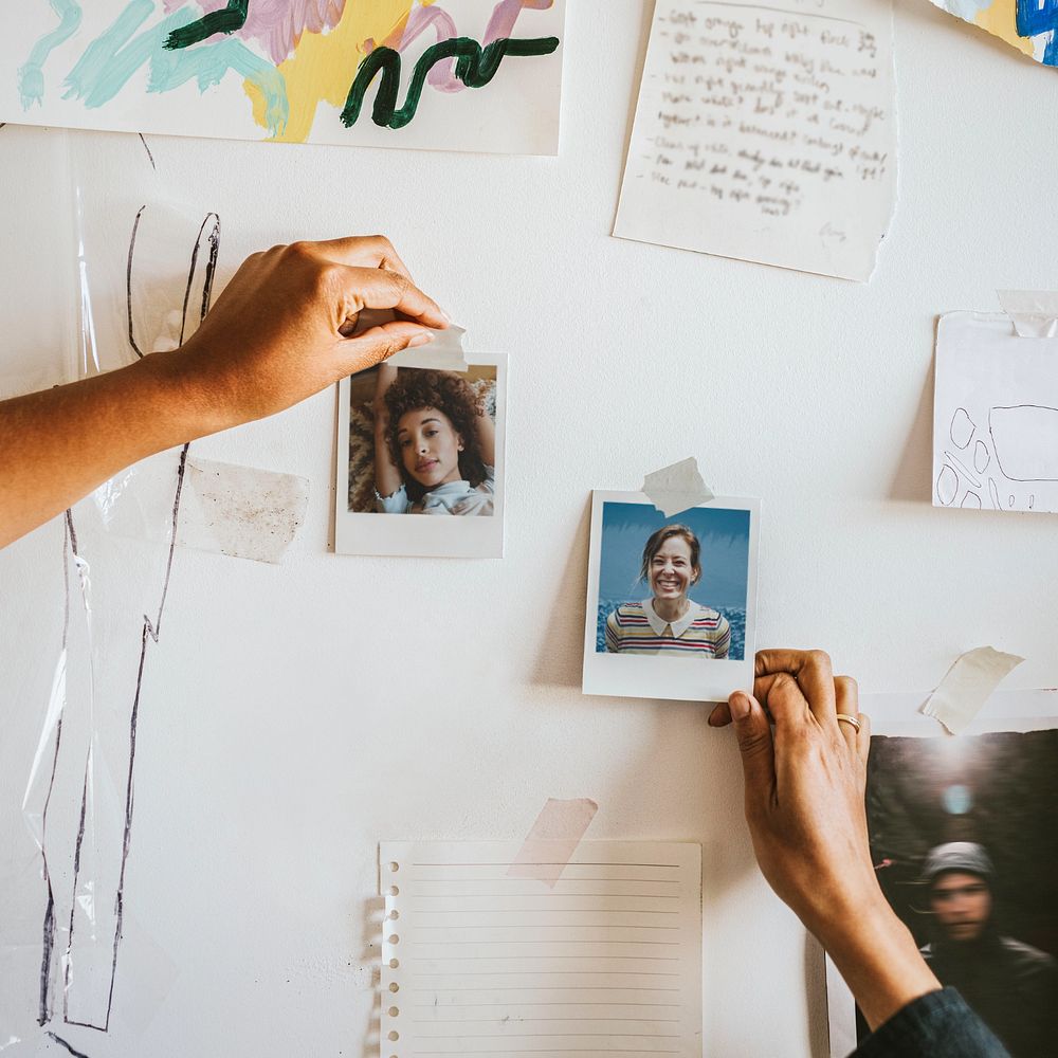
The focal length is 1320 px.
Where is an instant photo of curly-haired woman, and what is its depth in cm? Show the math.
Pixel: (422, 460)
Opposite edges: (401, 553), (441, 371)
Size in the image = √((441 − 401)² + (553 − 371)²) = 186 px
Actual size ≈ 9.8 cm
Distance from the camera = focal length × actual size ÷ size in the image = 1320 × 9.8 ÷ 186 = 69.5 cm
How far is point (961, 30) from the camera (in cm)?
69.4
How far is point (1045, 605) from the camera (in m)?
0.71
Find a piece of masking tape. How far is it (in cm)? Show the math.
Pixel: (240, 510)
Opposite edges: (180, 505), (304, 515)
Size in the image = √((304 − 180)² + (515 − 505)²) = 124 px
Actual size ≈ 6.5 cm
Distance from the camera = focal length × actual size ÷ size in the image = 1320 × 6.5 ÷ 124 = 69.2 cm
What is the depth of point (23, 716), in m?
0.70
